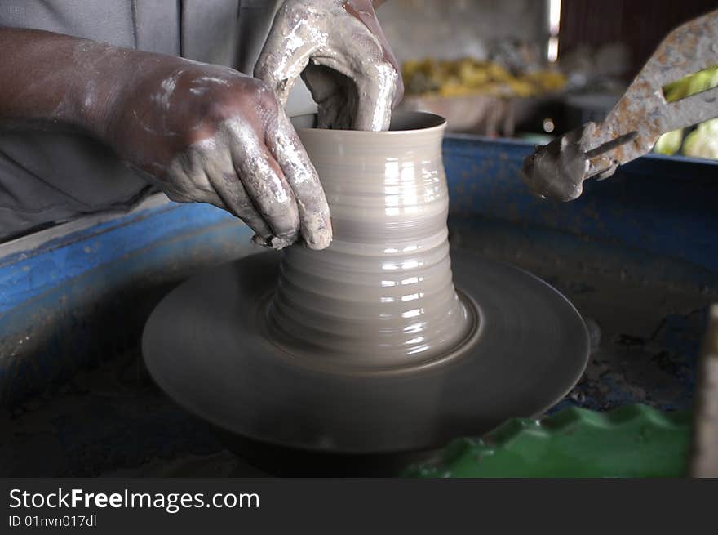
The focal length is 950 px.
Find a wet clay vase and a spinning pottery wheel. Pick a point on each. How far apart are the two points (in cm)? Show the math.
Wet clay vase: at (375, 255), depth: about 70.7 cm
Spinning pottery wheel: at (367, 318), depth: about 71.5 cm
Gap in the image plane: about 4.8 cm
Depth gap = 71.5 - 70.7 = 0.8 cm
Straight-line distance = sqrt(gap in the image plane^2 + depth gap^2) = sqrt(4.8^2 + 0.8^2) = 4.9 cm
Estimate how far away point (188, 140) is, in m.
0.601
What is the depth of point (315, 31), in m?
0.763
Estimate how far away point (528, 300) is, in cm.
81.4
